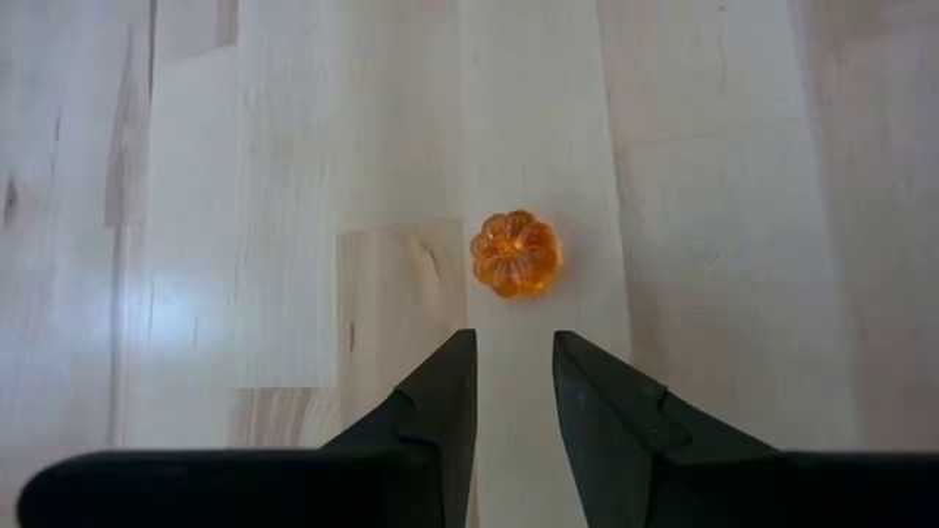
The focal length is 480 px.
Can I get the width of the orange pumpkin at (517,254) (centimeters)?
~2.4 cm
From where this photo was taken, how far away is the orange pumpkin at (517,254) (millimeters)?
~124 mm
